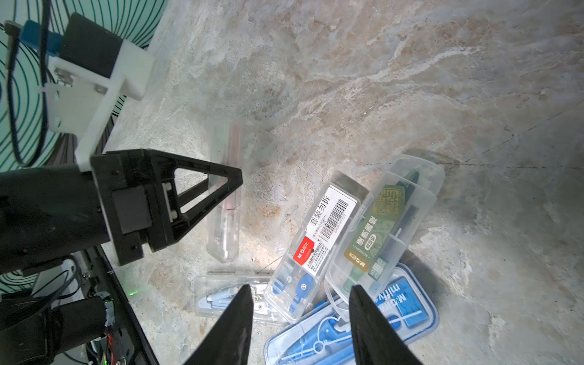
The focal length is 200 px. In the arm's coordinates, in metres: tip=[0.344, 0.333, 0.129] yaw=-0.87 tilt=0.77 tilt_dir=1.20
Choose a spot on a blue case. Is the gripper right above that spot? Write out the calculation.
Blue case: at (315, 341)
Where the gripper would land: (341, 263)
Gap right in the picture: about -0.028 m
Gap up in the picture: about -0.066 m
Picture right, in the arm's axes = (cos(yaw), sin(yaw)) = (cos(-0.87), sin(-0.87)) = (0.645, -0.764)
Picture up, in the arm's axes = (-sin(yaw), cos(yaw)) = (0.764, 0.645)
Move = gap right * picture right + gap up * picture up = -0.028 * (0.645, -0.764) + (-0.066) * (0.764, 0.645) = (-0.068, -0.021) m
Goal = tip + move = (0.344, 0.333) + (-0.068, -0.021) = (0.276, 0.312) m
Length of the move = sqrt((-0.068)^2 + (-0.021)^2) = 0.071 m
Lined up (within 0.02 m)? 0.071 >= 0.02, so no
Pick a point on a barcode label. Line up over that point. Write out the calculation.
Barcode label: at (329, 218)
Where the gripper would land: (341, 263)
Gap right in the picture: about -0.012 m
Gap up in the picture: about 0.037 m
Picture right, in the arm's axes = (cos(yaw), sin(yaw)) = (cos(-0.87), sin(-0.87)) = (0.645, -0.764)
Picture up, in the arm's axes = (-sin(yaw), cos(yaw)) = (0.764, 0.645)
Move = gap right * picture right + gap up * picture up = -0.012 * (0.645, -0.764) + 0.037 * (0.764, 0.645) = (0.021, 0.033) m
Goal = tip + move = (0.344, 0.333) + (0.021, 0.033) = (0.365, 0.366) m
Length of the move = sqrt(0.021^2 + 0.033^2) = 0.039 m
Lined up to begin with (within 0.02 m)? 0.039 >= 0.02, so no
